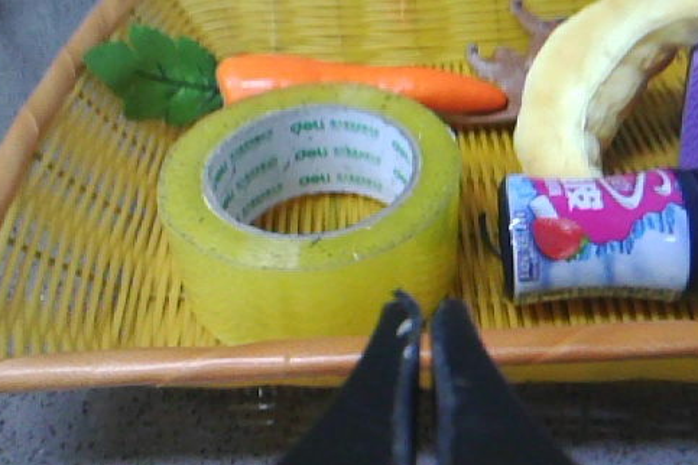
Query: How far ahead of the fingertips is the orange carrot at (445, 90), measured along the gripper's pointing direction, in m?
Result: 0.234m more.
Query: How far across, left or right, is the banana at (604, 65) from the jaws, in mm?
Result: About 81mm to the right.
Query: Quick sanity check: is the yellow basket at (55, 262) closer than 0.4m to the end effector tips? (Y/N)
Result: Y
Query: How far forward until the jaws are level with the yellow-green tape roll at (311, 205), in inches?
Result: Estimated 7.7in.
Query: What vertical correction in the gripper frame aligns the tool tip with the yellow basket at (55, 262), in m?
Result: It's 0.053m down in the gripper's frame.
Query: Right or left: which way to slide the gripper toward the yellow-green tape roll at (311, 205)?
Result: Left!
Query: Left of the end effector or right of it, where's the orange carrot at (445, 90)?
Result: Going by the photo, right.
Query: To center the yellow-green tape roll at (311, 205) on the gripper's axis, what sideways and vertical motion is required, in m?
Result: Move 0.048m to the left and 0.062m down.
